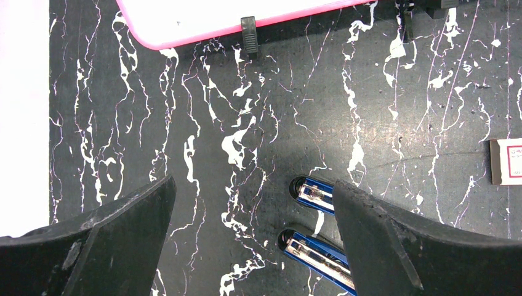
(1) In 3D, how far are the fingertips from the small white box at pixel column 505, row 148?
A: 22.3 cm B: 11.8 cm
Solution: A
